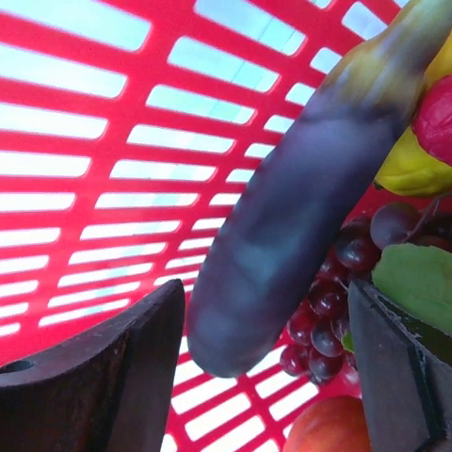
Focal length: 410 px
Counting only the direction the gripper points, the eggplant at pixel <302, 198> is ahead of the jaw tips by 2.0 cm.
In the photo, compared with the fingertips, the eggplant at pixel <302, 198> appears higher.
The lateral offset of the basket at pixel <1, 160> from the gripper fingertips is 6.9 cm to the left.
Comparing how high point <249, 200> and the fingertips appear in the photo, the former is higher.
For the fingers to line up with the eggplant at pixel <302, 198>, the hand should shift 1.3 cm to the right.
